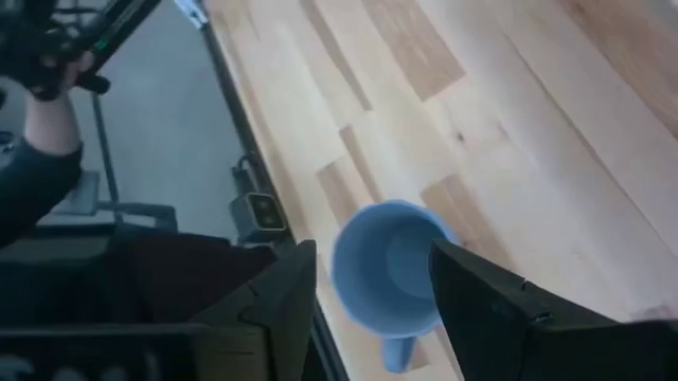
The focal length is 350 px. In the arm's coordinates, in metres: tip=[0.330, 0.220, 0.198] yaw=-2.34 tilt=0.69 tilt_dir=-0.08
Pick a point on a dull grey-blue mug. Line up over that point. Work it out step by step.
Dull grey-blue mug: at (379, 276)
Going straight down, the gripper lands at: (466, 246)
Gap right in the image ≈ -0.068 m
Gap up in the image ≈ -0.026 m
Image right, in the arm's axes = (cos(yaw), sin(yaw)) = (cos(-2.34), sin(-2.34)) = (-0.696, -0.718)
Image up, in the arm's axes = (-sin(yaw), cos(yaw)) = (0.718, -0.696)
Move = gap right × image right + gap up × image up = -0.068 × (-0.696, -0.718) + (-0.026) × (0.718, -0.696) = (0.029, 0.067) m
Goal = tip + move = (0.330, 0.220) + (0.029, 0.067) = (0.359, 0.287) m
Distance to move = √(0.029² + 0.067²) = 0.073 m
Lined up before moving (within 0.02 m)? 0.073 ≥ 0.02, so no
